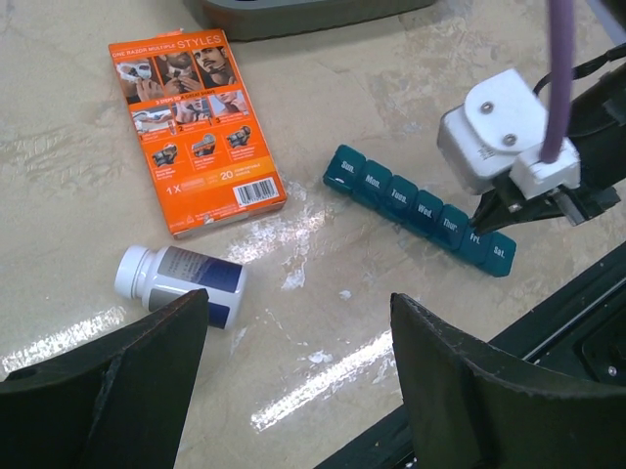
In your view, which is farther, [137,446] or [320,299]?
[320,299]

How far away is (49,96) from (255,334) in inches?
10.51

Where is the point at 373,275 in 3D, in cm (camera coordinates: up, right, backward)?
(-3.5, 5.0, -35.4)

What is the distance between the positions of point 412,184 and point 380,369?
0.565ft

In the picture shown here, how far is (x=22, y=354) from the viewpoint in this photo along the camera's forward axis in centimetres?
27.2

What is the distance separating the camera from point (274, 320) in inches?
12.68

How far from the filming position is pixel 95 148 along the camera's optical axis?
0.319m

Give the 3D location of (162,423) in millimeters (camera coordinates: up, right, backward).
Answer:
(-51, -43, -104)

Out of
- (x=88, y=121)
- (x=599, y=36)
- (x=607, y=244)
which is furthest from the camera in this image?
(x=599, y=36)

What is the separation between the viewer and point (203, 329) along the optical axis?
14.3 centimetres

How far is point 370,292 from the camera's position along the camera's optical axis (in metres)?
0.349

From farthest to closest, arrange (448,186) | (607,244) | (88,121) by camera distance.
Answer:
(607,244) > (448,186) > (88,121)

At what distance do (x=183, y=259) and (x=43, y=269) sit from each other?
0.115 metres

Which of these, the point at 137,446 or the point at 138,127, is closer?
the point at 137,446

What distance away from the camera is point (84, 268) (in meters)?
0.295

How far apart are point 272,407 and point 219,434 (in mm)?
44

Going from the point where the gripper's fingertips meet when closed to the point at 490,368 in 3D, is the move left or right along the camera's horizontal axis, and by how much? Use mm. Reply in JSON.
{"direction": "right", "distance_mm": 43}

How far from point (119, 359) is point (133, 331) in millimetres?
18

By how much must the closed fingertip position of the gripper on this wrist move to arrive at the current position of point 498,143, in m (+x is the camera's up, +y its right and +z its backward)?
(0.068, 0.090, -0.025)

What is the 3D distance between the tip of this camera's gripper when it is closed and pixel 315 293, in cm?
19.0

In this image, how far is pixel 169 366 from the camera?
0.109m

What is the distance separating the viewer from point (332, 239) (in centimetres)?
35.2

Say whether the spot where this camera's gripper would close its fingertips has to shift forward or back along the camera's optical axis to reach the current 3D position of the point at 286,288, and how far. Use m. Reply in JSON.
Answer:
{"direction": "forward", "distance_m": 0.183}

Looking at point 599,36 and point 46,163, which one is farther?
point 599,36

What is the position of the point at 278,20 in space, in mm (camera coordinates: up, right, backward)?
(202, -38, -351)

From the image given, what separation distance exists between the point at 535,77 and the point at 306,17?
30.2 cm

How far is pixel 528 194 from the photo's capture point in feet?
0.552
